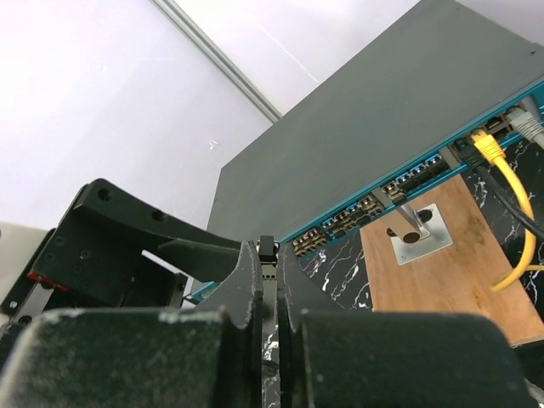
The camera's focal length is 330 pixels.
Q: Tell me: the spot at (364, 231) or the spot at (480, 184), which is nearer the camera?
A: the spot at (480, 184)
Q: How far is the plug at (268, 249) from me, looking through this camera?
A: 0.136m
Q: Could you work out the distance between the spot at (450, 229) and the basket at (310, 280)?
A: basket not visible
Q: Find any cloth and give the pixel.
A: not visible
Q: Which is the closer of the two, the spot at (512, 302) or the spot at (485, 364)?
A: the spot at (485, 364)
